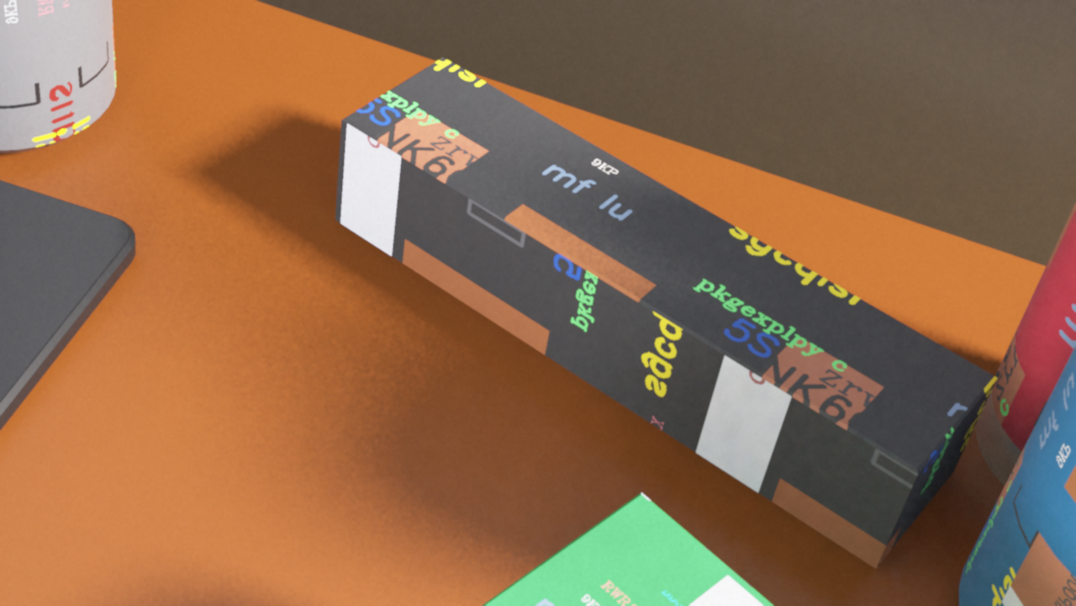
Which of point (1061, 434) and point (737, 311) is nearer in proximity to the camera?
point (1061, 434)

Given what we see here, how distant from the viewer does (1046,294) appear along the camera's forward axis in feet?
1.453

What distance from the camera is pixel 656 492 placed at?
17.84 inches

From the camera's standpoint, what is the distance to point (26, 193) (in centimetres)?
49.5

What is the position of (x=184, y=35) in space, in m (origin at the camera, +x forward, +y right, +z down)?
(0.575, -0.123, -0.093)

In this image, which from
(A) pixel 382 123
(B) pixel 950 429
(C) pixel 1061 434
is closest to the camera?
(C) pixel 1061 434

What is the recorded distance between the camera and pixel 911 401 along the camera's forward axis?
0.434 m

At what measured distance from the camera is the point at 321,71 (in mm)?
571

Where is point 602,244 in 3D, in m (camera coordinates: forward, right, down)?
(0.463, 0.018, -0.016)

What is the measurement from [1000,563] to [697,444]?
9.3 centimetres

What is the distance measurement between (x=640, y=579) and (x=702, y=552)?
0.051 ft

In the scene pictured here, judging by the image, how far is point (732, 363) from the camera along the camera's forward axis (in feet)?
1.436

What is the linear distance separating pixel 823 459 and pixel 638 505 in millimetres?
105

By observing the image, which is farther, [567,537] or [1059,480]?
[567,537]

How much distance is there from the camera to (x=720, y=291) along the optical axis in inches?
17.91

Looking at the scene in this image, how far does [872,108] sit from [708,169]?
15.4 cm

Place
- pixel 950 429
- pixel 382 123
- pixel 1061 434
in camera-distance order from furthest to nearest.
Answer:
pixel 382 123 > pixel 950 429 > pixel 1061 434

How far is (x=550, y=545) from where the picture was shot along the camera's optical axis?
17.13 inches

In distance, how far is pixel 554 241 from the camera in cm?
46.1

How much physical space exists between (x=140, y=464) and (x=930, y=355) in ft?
0.699

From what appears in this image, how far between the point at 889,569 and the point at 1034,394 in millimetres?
62

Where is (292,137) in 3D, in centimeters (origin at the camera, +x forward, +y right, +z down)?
(54.3, -8.0, -5.4)

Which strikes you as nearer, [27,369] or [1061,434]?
[1061,434]
